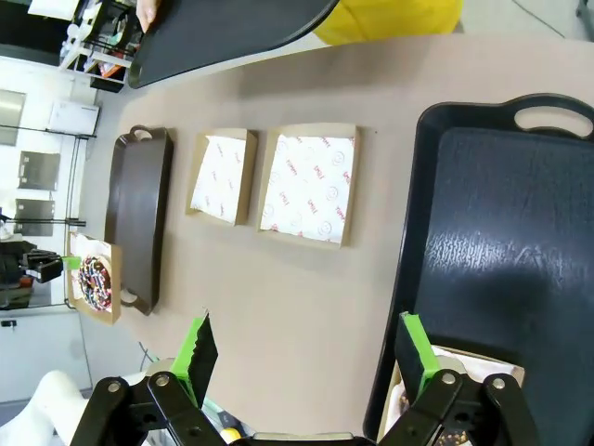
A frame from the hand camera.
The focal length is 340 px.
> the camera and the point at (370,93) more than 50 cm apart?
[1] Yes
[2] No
[2] No
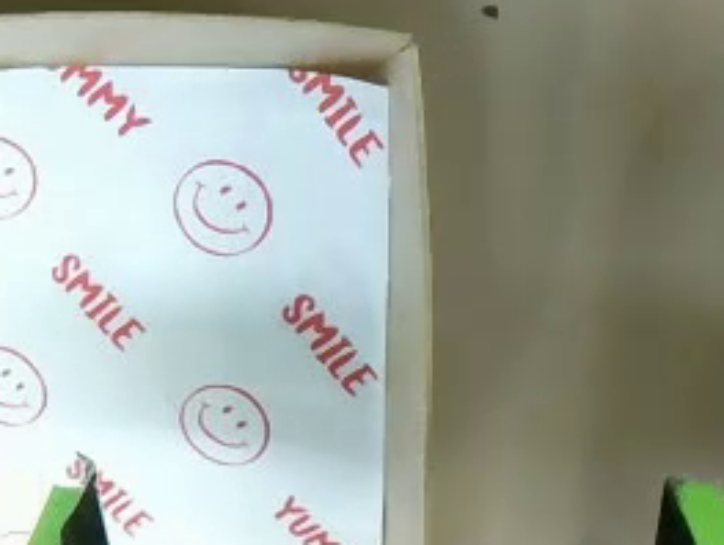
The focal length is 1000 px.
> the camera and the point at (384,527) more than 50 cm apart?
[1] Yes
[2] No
[2] No
